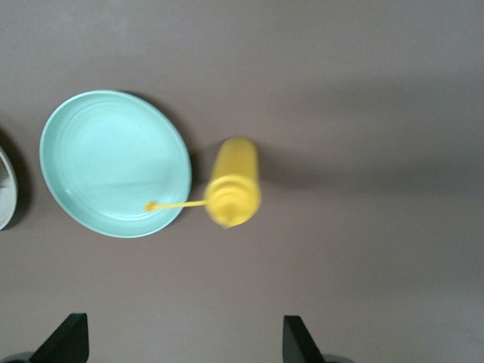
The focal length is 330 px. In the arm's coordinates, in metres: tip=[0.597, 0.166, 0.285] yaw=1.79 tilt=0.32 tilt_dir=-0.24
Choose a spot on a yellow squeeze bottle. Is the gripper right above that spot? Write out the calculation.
Yellow squeeze bottle: at (230, 202)
Going straight down, the gripper lands at: (219, 210)
Offset right in the picture ≈ 0.010 m
Offset up in the picture ≈ 0.007 m
Picture right, in the arm's axes = (cos(yaw), sin(yaw)) = (cos(1.79), sin(1.79)) = (-0.217, 0.976)
Picture up, in the arm's axes = (-sin(yaw), cos(yaw)) = (-0.976, -0.217)
Move = offset right × picture right + offset up × picture up = 0.010 × (-0.217, 0.976) + 0.007 × (-0.976, -0.217) = (-0.009, 0.008) m
Target = tip + move = (0.597, 0.166) + (-0.009, 0.008) = (0.588, 0.174) m
Length of the move = √((-0.009)² + 0.008²) = 0.012 m
Lined up (within 0.02 m)? 0.012 < 0.02, so yes
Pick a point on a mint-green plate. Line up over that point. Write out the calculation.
Mint-green plate: at (114, 156)
Going straight down, the gripper lands at: (219, 210)
Offset right in the picture ≈ -0.155 m
Offset up in the picture ≈ 0.003 m
Picture right, in the arm's axes = (cos(yaw), sin(yaw)) = (cos(1.79), sin(1.79)) = (-0.217, 0.976)
Picture up, in the arm's axes = (-sin(yaw), cos(yaw)) = (-0.976, -0.217)
Move = offset right × picture right + offset up × picture up = -0.155 × (-0.217, 0.976) + 0.003 × (-0.976, -0.217) = (0.031, -0.152) m
Target = tip + move = (0.597, 0.166) + (0.031, -0.152) = (0.628, 0.014) m
Length of the move = √(0.031² + (-0.152)²) = 0.155 m
Lined up to begin with (within 0.02 m)? 0.155 ≥ 0.02, so no
